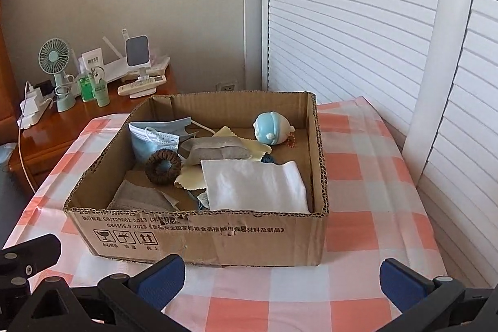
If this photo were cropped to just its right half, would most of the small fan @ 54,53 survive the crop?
no
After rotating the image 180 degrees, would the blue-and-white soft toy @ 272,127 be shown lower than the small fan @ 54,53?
no
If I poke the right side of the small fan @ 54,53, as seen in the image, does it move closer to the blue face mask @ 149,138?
no
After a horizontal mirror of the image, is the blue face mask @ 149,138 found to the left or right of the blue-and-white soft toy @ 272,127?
right
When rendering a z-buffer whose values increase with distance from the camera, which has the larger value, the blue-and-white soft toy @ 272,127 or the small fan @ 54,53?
the small fan
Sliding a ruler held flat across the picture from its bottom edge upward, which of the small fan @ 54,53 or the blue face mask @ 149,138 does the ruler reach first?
the blue face mask
